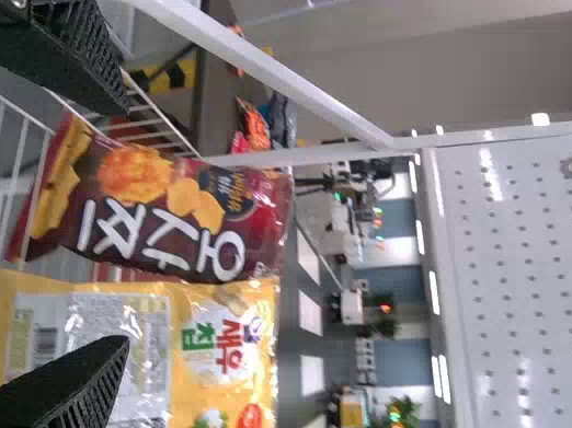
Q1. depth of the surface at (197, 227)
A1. About 41.6 cm.

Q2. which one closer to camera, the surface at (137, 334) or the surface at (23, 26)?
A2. The surface at (23, 26) is nearer the lens.

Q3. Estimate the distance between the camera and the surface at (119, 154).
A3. That's 40.3 cm.

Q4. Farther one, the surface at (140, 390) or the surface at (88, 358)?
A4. The more distant is the surface at (140, 390).

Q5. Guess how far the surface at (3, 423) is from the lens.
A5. It's about 10.1 cm away.

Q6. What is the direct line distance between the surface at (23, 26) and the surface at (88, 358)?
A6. It comes to 9.8 cm.

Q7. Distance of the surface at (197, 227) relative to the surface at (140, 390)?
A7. roughly 15.2 cm

